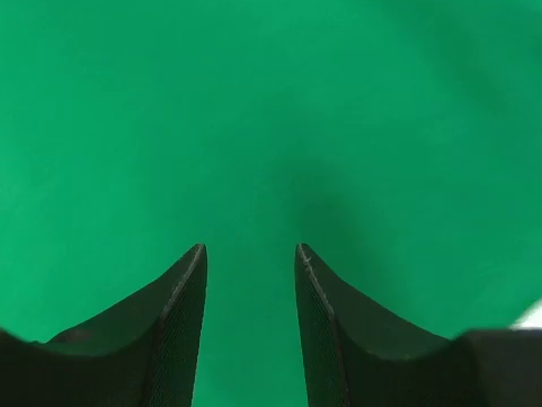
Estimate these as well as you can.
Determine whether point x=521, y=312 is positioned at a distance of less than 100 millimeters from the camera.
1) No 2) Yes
1)
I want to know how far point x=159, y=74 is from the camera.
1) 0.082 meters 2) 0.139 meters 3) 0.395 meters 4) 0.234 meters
4)
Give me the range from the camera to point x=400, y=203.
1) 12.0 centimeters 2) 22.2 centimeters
2)
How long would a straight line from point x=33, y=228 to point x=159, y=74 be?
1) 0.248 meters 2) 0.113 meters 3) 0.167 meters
2)
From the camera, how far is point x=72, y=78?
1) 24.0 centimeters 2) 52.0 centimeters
1)
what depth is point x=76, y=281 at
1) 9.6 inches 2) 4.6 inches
1)
